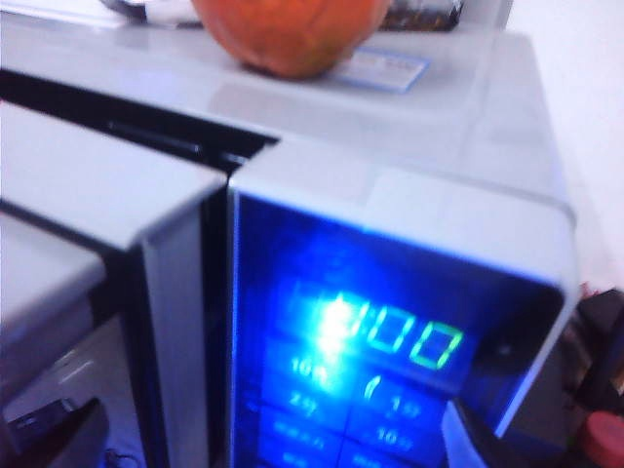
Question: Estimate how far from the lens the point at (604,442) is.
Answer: Roughly 26.0 cm.

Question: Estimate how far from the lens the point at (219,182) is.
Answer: Roughly 10.3 cm.

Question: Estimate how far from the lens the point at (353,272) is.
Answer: Roughly 10.4 cm.

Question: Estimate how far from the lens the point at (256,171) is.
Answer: Roughly 10.8 cm.

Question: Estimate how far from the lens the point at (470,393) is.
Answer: Roughly 10.9 cm.

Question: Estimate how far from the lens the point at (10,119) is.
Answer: Roughly 11.7 cm.

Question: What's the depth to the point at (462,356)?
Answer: 10.4 cm, roughly.

